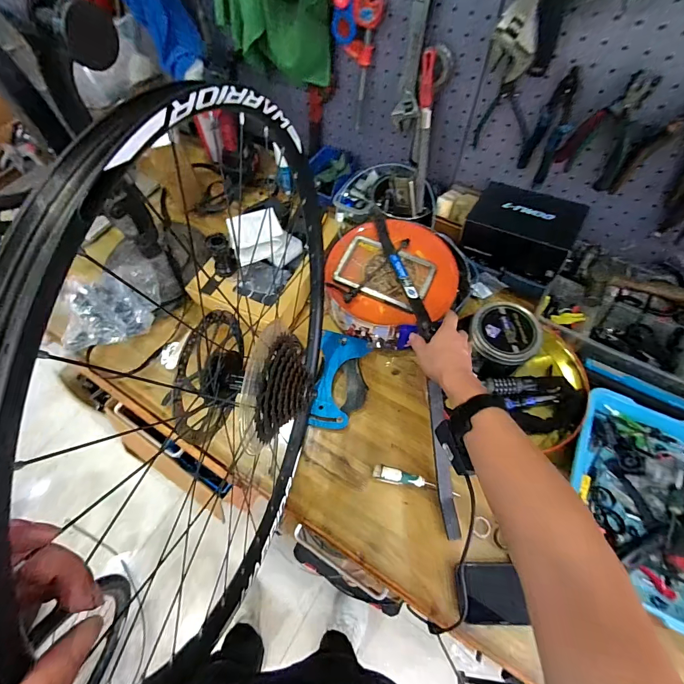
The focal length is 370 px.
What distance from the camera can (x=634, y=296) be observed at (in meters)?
0.752

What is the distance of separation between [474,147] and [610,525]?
750 millimetres

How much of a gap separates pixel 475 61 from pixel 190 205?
71.7 centimetres

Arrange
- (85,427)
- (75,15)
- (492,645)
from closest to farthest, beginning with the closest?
(75,15) → (492,645) → (85,427)

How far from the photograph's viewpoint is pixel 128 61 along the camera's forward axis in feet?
3.303

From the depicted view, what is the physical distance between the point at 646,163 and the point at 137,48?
1306mm

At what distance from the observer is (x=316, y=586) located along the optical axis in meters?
1.237

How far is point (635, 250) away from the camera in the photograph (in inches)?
29.02

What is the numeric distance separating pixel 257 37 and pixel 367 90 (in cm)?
24.9

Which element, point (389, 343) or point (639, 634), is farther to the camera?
point (389, 343)

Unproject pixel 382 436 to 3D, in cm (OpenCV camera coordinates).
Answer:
(7.5, 17.8, 68.8)

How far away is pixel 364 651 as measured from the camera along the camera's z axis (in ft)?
3.729

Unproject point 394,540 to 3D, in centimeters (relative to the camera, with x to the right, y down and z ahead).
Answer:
(8.6, 32.9, 60.7)

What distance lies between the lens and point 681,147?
23.11 inches

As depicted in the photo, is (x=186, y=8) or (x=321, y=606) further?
(x=321, y=606)

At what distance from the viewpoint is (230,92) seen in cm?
26.6

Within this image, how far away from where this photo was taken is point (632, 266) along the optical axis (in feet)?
2.497

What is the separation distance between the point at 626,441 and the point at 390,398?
0.413 meters

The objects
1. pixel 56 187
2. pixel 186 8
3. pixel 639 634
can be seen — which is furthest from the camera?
pixel 186 8

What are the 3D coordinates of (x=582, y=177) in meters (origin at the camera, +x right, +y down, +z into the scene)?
(0.459, -0.314, 0.705)

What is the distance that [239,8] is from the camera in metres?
0.762

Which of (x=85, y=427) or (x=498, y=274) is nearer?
(x=498, y=274)

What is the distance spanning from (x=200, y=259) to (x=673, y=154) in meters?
0.935
